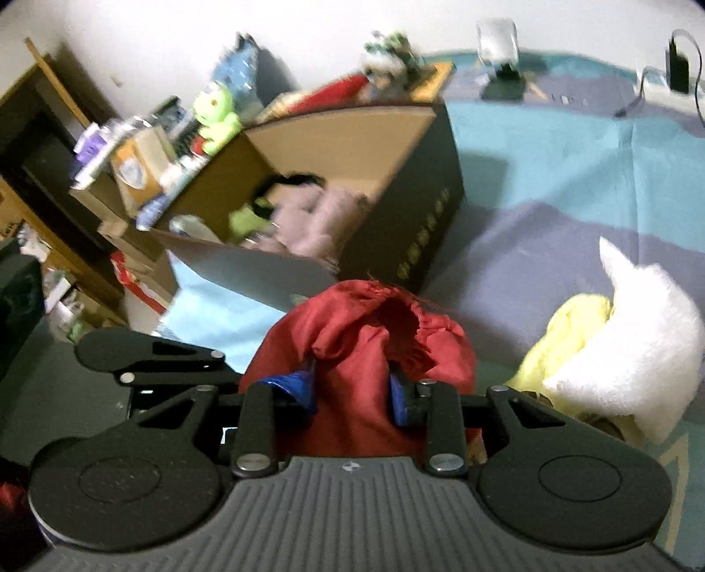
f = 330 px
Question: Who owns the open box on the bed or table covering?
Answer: The photo does not show who owns the box.

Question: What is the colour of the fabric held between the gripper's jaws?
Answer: The fabric held between the jaws is red.

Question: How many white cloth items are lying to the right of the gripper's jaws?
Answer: There is one white cloth item to the right of the gripper's jaws.

Question: Find the distance between the red cloth at (361, 374) and the camera. Measure in centimetres. Roughly is fine. Return JSON.
Answer: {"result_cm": 12}

Question: The box at (410, 220): more than 50 cm from the lens or not? Return JSON.
Answer: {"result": false}

Question: Out of the spot at (394, 271) and the yellow cloth at (569, 339), which one is the farther away? Return JSON.
Answer: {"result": "spot at (394, 271)"}

